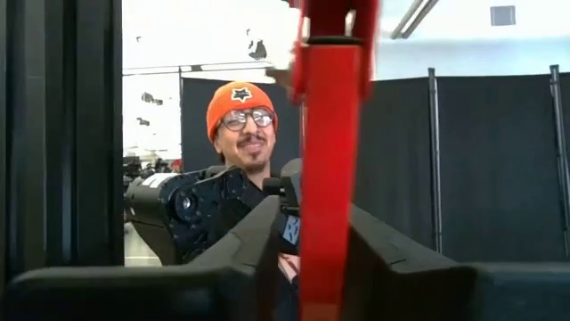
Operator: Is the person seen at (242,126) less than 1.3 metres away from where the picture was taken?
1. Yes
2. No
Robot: 1
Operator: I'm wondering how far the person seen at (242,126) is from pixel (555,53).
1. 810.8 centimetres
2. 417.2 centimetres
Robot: 2
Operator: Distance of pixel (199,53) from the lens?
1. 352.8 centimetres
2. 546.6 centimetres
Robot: 1
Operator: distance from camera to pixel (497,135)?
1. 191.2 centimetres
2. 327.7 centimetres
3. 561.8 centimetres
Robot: 1
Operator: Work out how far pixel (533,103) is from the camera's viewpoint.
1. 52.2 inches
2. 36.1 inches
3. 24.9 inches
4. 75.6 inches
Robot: 4
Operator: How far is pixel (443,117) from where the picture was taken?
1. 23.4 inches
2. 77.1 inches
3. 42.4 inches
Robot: 2
